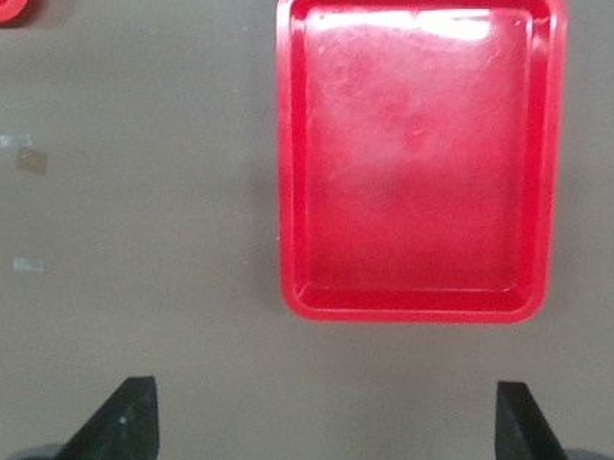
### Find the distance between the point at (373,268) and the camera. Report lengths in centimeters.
Roughly 60.1 cm.

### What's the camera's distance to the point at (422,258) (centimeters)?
Roughly 59.2 cm.

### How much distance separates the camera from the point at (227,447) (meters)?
Roughly 0.679 m.

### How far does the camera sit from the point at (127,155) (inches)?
Roughly 23.6 in.

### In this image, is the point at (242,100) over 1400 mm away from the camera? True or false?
False.

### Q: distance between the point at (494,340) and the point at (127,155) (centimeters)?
Roughly 42.6 cm.

